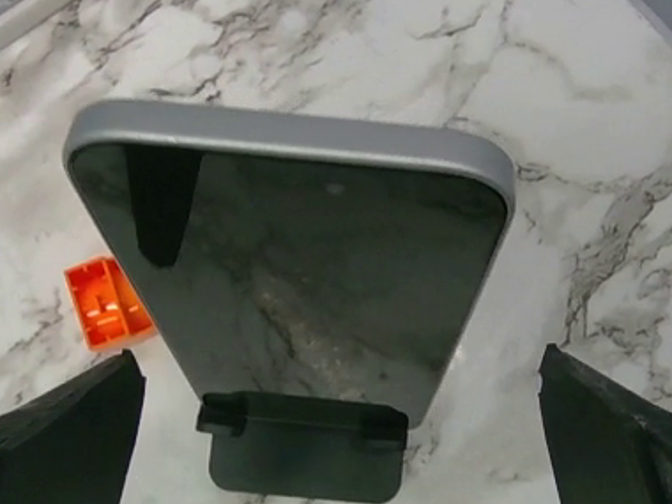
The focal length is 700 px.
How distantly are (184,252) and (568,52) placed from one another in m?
0.221

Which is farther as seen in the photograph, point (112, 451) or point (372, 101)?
point (372, 101)

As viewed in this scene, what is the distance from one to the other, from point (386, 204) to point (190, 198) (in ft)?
0.105

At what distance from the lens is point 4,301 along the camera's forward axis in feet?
0.895

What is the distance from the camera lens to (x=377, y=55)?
29.2 cm

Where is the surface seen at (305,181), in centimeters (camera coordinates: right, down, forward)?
(-0.5, -1.1, 10.5)

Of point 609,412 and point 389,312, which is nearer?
point 609,412

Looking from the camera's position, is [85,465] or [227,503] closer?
[85,465]

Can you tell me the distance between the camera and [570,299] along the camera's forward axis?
268 mm

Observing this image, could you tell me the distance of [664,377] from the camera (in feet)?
0.852

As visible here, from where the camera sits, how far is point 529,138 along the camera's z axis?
283 millimetres

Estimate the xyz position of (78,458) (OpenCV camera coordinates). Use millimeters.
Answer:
(-44, 35, 119)

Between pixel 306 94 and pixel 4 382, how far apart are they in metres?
0.163

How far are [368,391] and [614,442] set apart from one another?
0.098 m

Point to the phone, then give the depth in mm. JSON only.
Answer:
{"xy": [292, 260], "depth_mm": 129}

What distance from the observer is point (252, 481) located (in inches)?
9.86

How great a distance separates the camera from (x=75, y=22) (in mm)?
299

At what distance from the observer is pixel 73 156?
0.353 feet
